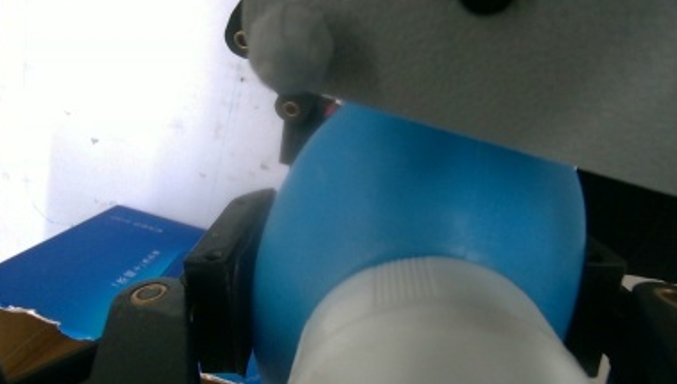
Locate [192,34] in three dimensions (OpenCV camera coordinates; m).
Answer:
(-0.120, -0.129, 0.318)

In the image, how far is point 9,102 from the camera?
347 mm

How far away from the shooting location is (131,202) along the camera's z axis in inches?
14.57

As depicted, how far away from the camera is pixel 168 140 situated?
348 millimetres

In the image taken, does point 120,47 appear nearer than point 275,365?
No

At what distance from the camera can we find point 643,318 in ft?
0.20

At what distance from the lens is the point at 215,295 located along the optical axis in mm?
74

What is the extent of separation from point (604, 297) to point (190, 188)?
344 millimetres

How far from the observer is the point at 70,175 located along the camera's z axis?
0.37m

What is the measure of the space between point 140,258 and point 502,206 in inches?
11.70

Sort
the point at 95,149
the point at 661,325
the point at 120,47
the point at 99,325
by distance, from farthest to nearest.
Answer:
the point at 95,149 → the point at 120,47 → the point at 99,325 → the point at 661,325

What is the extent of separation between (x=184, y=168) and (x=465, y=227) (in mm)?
334

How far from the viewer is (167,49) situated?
1.061 ft

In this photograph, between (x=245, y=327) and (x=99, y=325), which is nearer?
(x=245, y=327)

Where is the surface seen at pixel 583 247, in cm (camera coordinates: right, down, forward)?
(4.8, 1.1, 7.5)

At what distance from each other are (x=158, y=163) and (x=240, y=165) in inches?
3.03

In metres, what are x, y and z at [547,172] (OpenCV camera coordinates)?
(0.038, -0.004, 0.070)

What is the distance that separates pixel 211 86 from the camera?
330 mm

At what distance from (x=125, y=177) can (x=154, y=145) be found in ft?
0.15

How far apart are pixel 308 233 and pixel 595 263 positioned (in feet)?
0.18

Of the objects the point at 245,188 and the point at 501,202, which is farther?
the point at 245,188

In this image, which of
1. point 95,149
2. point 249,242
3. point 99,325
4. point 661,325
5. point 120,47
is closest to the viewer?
point 661,325

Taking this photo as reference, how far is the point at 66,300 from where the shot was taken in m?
0.24
